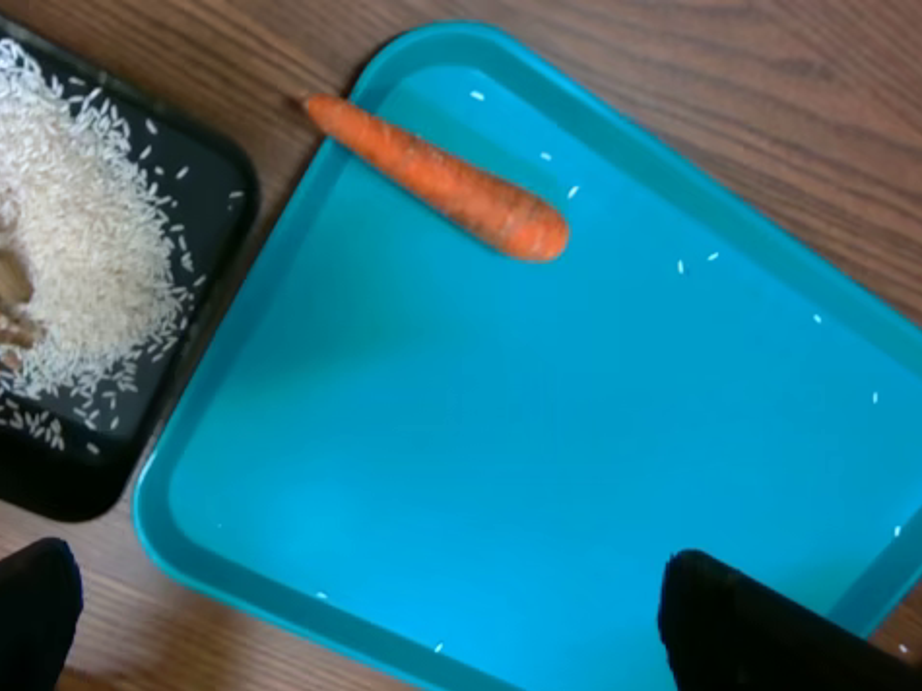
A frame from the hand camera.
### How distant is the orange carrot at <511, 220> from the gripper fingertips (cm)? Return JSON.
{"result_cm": 20.6}

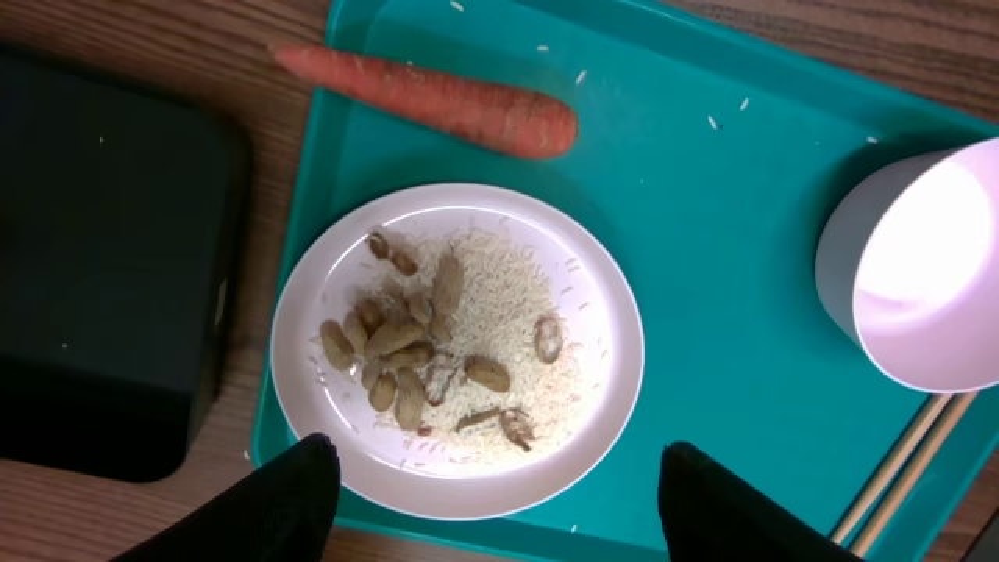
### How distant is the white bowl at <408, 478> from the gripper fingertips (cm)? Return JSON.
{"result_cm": 21.3}

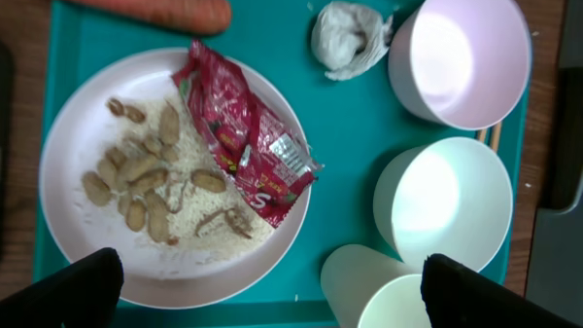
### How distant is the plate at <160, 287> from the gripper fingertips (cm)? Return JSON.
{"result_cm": 17.5}

